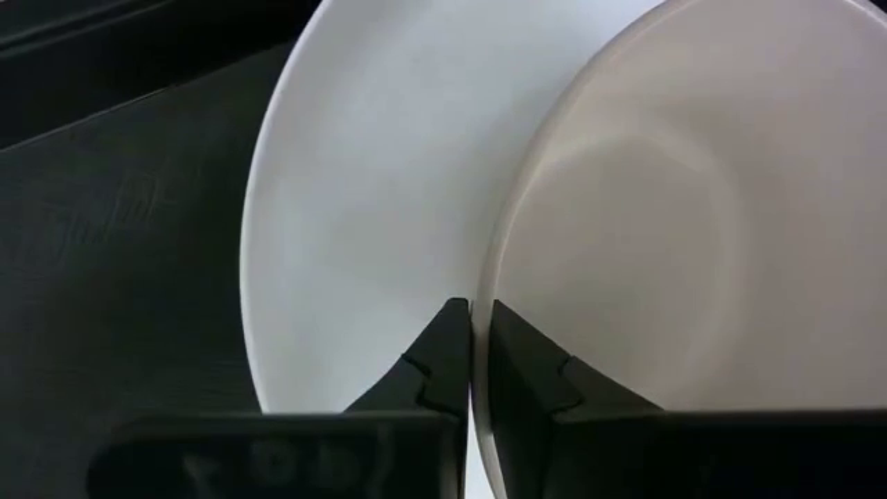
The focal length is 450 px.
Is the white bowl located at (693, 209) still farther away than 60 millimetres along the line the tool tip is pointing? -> No
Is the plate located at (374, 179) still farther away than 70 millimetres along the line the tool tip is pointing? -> No
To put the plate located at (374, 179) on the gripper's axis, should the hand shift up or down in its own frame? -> Up
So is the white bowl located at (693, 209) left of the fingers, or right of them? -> Right
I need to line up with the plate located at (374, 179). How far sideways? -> Left: 30 millimetres
